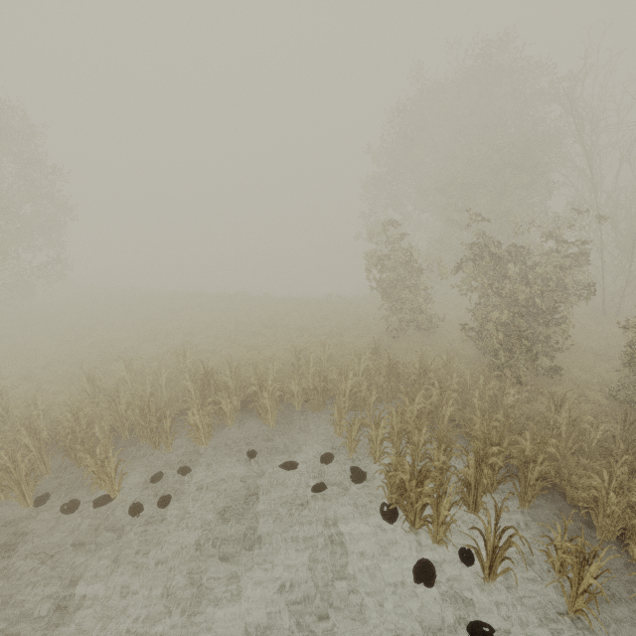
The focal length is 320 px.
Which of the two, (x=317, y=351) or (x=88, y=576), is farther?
(x=317, y=351)

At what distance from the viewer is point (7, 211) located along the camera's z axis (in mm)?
17984

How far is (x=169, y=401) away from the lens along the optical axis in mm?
11602

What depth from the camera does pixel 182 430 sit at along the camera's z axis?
1023 centimetres

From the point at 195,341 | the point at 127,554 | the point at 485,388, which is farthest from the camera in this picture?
the point at 195,341

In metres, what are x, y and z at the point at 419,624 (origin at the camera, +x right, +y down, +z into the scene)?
(1.71, 5.16, 5.35)

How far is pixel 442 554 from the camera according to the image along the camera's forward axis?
6.41 meters

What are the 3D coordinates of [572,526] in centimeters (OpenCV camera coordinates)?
(540, 441, 674)

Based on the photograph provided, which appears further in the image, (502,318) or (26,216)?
(26,216)

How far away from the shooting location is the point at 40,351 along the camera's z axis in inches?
636

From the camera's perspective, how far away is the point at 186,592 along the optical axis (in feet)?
19.3

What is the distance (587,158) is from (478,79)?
407 inches

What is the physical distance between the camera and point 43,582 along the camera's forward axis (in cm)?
609

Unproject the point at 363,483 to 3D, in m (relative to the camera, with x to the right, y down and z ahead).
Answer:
(1.15, 4.22, 8.11)

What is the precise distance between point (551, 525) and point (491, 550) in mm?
2268

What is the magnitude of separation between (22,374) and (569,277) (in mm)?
21742

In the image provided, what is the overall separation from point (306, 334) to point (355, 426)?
30.2 feet

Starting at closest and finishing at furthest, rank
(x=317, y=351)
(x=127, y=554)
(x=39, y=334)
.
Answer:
(x=127, y=554) → (x=317, y=351) → (x=39, y=334)

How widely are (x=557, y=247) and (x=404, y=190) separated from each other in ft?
56.3

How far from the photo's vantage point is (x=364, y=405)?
10562 mm

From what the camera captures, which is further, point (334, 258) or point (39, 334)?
point (334, 258)

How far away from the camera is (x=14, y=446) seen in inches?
364
